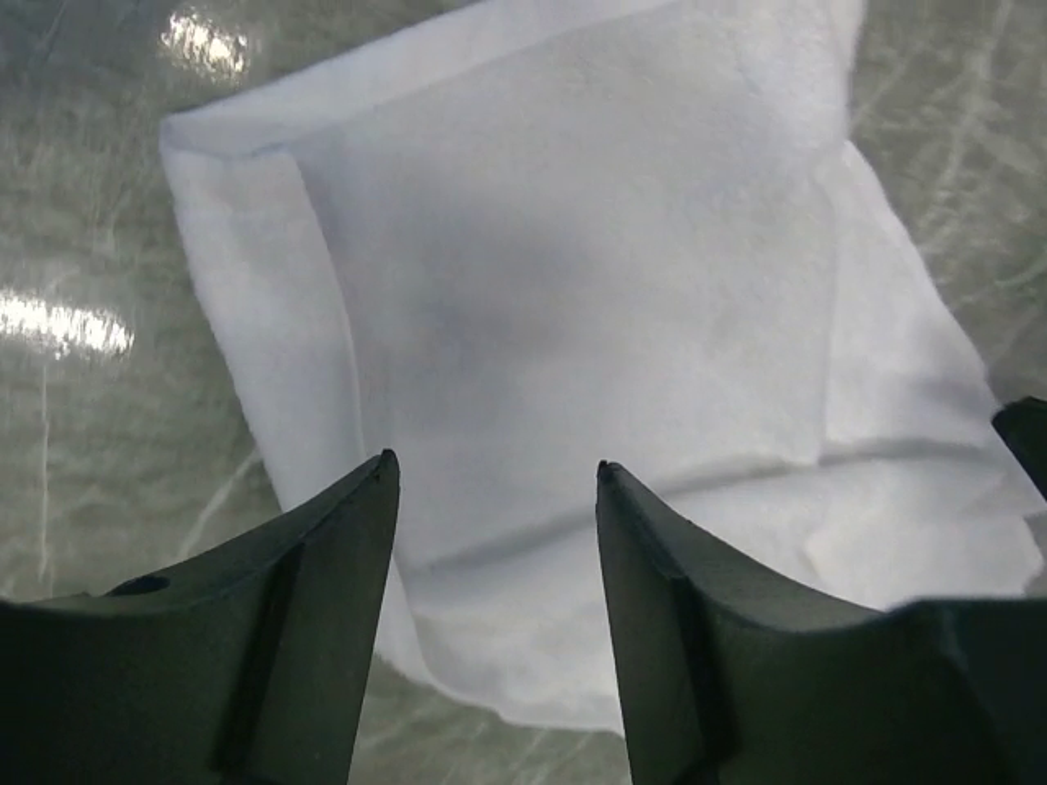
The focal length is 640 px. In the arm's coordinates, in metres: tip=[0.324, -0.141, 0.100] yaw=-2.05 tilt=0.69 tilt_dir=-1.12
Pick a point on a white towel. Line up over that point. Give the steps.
White towel: at (525, 241)
Going straight down, the gripper lands at: (400, 373)
Error right in the image ≈ 0.045 m
Error up in the image ≈ 0.044 m
Image right, in the arm's axes = (cos(yaw), sin(yaw)) = (cos(-2.05), sin(-2.05)) = (-0.461, -0.887)
Image up, in the arm's axes = (-sin(yaw), cos(yaw)) = (0.887, -0.461)
Move = error right × image right + error up × image up = 0.045 × (-0.461, -0.887) + 0.044 × (0.887, -0.461) = (0.018, -0.060) m
Target = tip + move = (0.324, -0.141) + (0.018, -0.060) = (0.342, -0.201) m
Distance to move = √(0.018² + (-0.060)²) = 0.063 m
Already lined up (within 0.02 m)? 0.063 ≥ 0.02, so no
